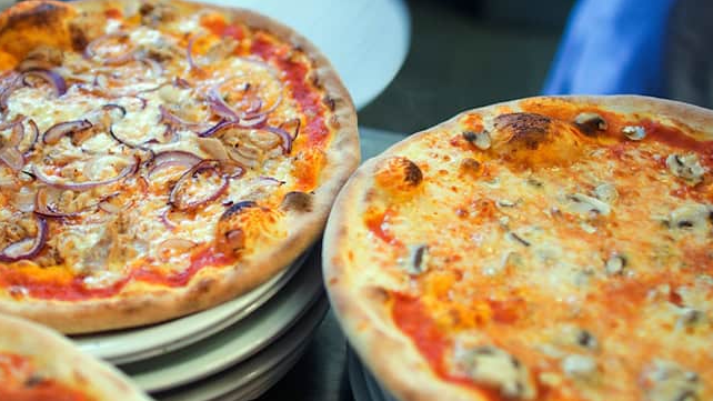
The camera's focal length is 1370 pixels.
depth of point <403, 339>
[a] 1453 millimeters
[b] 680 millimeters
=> b
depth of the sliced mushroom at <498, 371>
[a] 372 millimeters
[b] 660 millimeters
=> b
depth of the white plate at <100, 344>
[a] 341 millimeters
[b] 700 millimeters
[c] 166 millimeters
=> b
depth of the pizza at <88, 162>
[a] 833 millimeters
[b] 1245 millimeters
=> a
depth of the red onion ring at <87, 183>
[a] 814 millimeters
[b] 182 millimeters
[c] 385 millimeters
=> a
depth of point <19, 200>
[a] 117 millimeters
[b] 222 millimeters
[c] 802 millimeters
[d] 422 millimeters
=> c
